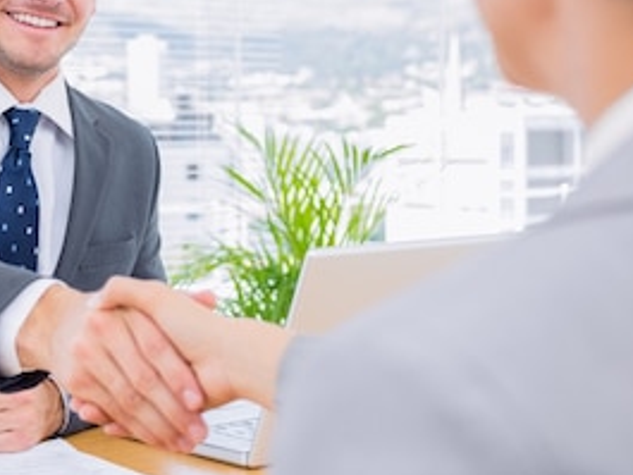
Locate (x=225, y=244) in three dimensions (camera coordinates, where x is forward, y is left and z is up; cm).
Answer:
(448, 29, -2)

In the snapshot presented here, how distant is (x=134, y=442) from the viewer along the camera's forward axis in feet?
6.92

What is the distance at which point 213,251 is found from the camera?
14.8ft

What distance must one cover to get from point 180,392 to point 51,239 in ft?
3.02

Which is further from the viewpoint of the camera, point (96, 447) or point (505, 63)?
point (96, 447)

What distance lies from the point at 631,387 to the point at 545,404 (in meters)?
0.03

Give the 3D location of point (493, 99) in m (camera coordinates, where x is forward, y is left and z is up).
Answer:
(5.26, -0.65, 0.51)

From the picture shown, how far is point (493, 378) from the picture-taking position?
1.67 ft

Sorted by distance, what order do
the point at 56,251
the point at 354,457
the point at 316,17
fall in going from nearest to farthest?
the point at 354,457
the point at 56,251
the point at 316,17

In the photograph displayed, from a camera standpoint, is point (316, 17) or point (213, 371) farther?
point (316, 17)

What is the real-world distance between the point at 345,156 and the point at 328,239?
0.37 meters

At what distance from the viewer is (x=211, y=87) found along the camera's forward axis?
4.57 metres

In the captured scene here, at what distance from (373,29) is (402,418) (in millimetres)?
4520

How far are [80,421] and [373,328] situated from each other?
1705mm

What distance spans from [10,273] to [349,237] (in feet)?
8.76

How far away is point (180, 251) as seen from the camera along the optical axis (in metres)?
4.48

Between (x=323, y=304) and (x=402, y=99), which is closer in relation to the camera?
(x=323, y=304)

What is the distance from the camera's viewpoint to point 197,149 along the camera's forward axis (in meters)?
4.55

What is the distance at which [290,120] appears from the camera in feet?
15.6

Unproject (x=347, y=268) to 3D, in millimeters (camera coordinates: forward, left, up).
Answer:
(1755, -38, -38)

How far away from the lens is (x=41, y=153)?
99.4 inches

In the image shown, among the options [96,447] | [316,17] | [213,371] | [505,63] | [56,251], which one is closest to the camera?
[505,63]

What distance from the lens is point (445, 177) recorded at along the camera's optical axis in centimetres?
511
